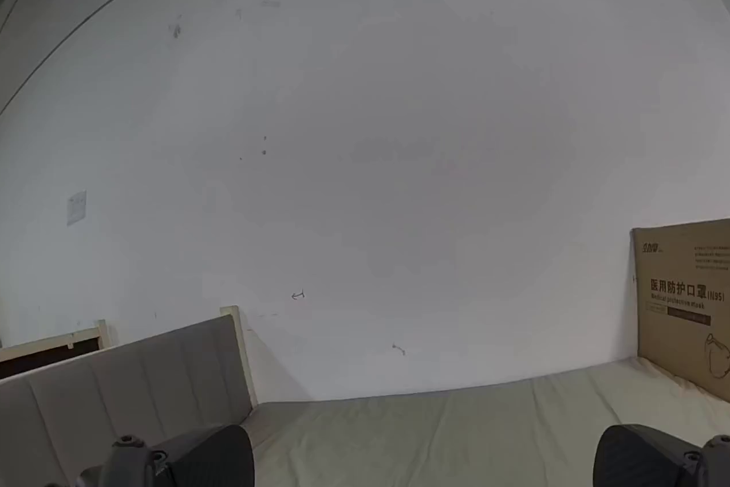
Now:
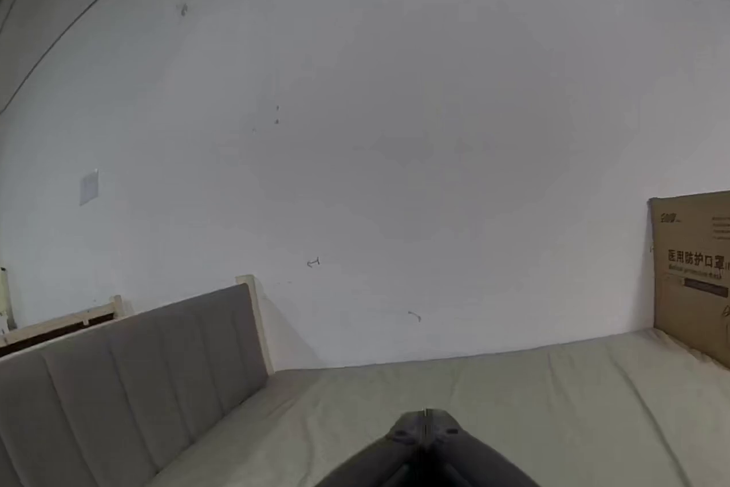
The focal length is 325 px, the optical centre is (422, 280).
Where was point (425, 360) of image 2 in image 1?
[410, 392]
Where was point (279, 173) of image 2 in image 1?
[264, 205]
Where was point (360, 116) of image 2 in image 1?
[346, 149]
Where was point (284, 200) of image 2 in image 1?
[269, 231]
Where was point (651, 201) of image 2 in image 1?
[633, 231]
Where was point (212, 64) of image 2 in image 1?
[201, 90]
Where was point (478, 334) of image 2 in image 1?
[462, 367]
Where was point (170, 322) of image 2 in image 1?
[155, 354]
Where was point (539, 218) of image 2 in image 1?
[522, 251]
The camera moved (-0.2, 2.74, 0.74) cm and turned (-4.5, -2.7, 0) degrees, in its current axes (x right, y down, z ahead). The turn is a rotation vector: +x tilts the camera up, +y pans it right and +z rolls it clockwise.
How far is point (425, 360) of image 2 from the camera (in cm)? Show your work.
Match in image 1: (410, 392)
Lens distortion: small
Without the rotation = (410, 392) rotated by (4.5, 2.7, 0) degrees = (425, 364)
Parallax in y = 364 − 360 = 4 px, too small to triangulate
Estimated depth ≈ 112.7 cm
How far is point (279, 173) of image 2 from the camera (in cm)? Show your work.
Match in image 1: (264, 205)
Lens distortion: too large to triangulate
Estimated depth ≈ 105.5 cm
